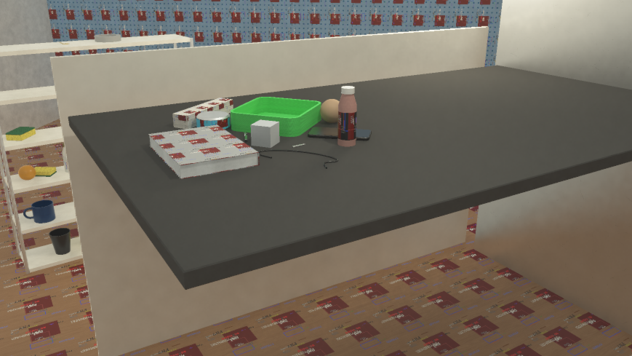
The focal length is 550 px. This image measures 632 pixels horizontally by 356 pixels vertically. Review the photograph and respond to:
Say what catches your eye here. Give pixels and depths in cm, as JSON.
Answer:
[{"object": "phone", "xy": [334, 135], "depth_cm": 134.1}, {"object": "book", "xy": [202, 151], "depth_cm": 115.5}, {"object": "bottle", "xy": [347, 117], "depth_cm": 125.8}]

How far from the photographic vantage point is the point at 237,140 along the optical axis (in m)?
1.229

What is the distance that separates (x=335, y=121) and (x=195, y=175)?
1.591 ft

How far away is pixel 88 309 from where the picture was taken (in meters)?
2.202

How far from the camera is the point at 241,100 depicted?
5.665 ft

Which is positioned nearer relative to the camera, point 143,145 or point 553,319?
point 143,145

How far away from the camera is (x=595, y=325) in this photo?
2.114m

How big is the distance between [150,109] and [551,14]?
4.974 ft

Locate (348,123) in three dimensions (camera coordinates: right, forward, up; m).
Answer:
(0.073, 1.263, 0.124)

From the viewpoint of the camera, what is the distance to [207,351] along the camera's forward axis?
1.960 meters

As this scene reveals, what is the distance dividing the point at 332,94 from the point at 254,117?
1.648 feet

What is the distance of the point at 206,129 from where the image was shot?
130.5cm

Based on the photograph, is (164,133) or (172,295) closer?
(164,133)

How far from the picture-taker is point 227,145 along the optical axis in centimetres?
119.3

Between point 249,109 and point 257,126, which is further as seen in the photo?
point 249,109

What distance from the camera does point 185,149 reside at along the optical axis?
116.4cm

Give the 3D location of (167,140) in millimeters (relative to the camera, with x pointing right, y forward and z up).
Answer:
(-329, 1227, 84)

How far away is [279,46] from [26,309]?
1.443 m
